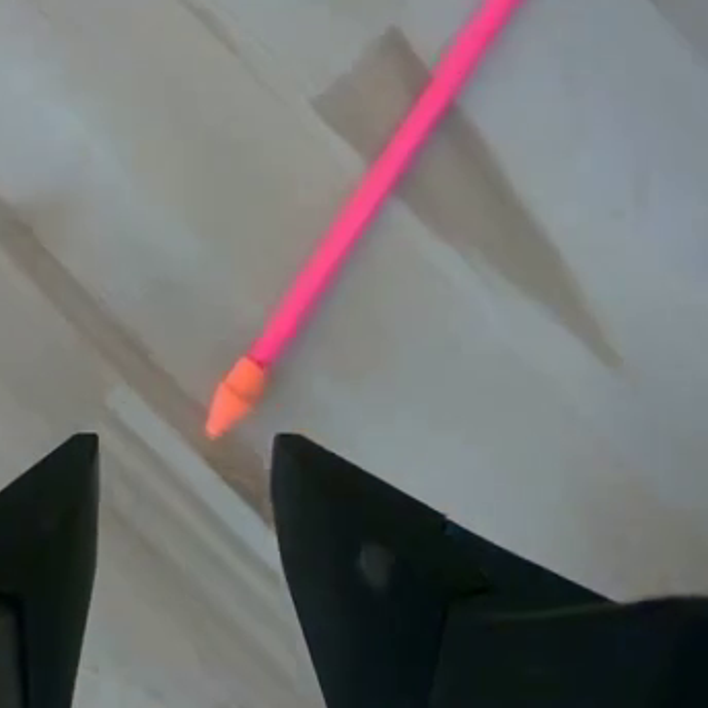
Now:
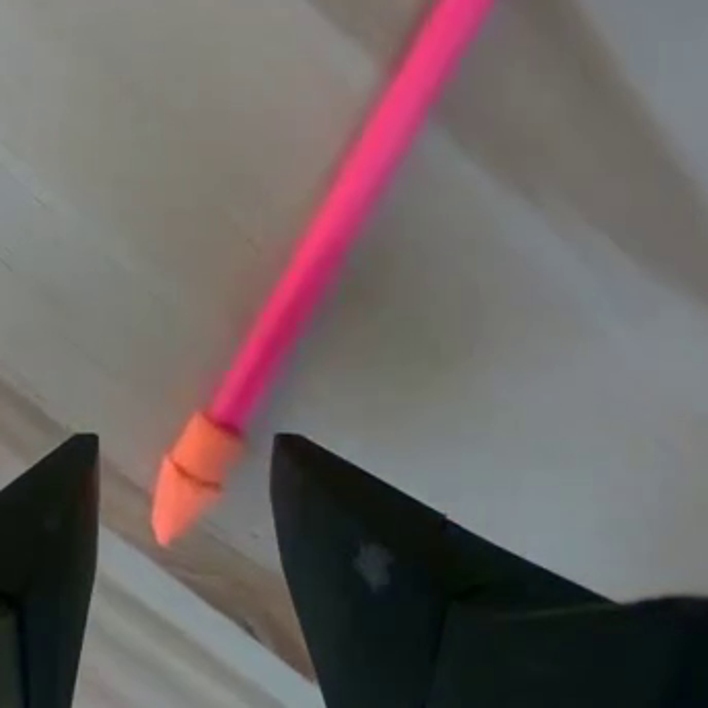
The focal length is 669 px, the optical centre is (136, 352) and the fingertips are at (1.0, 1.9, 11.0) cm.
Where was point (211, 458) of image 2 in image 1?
[251, 384]
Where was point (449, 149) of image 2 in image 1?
[407, 216]
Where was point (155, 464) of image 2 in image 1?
[213, 388]
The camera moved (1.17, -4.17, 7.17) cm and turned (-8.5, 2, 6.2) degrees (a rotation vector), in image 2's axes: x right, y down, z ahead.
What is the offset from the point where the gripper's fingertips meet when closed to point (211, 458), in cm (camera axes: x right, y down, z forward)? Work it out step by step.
Same point in image 1: (251, 384)
Lens distortion: small
Corrected for the turn = (251, 384) rotated by (8.5, -2, -6.2) degrees = (225, 273)
Disparity in y = 273 - 458 = -185 px
Pixels from centre = 273 - 352 = -79 px
Depth = (focal length * move down - pixels from centre * move ahead) / disparity = (669 * (-4.17) - (-79) * 7.17) / (-185) = (-2789.73 - (-566.43)) / (-185) = -2223.3 / (-185) = 12.0 cm
Right of the camera = (x - centre x) * depth / focal length = (211 - 136) * 12.0 / 669 = 1.3 cm
Down from the camera = (y - centre y) * depth / focal length = (458 - 352) * 12.0 / 669 = 1.9 cm
From the fingertips = (right, down, depth) - fingertips = (1.3, 1.9, 12.0) - (1.0, 1.9, 11.0) = (0.3, 0.0, 1.0) cm
Between the fingers? maybe
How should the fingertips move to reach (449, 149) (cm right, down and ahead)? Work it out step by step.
Same point in image 1: (407, 216)
Lens distortion: small
Corrected for the turn = (407, 216) rotated by (8.5, -2, -6.2) degrees = (370, 83)
Disparity in x = 370 - 449 = -79 px
Pixels from centre = 370 - 136 = 234 px
Depth = (focal length * move right - pixels from centre * move ahead) / disparity = (669 * 1.17 - 234 * 7.17) / (-79) = (782.73 - 1677.78) / (-79) = -895.05 / (-79) = 11.3 cm
Right of the camera = (x - centre x) * depth / focal length = (449 - 136) * 11.3 / 669 = 5.3 cm
Down from the camera = (y - centre y) * depth / focal length = (149 - 352) * 11.3 / 669 = -3.4 cm
From the fingertips = (right, down, depth) - fingertips = (5.3, -3.4, 11.3) - (1.0, 1.9, 11.0) = (4.3, -5.3, 0.3) cm
Between the fingers? no
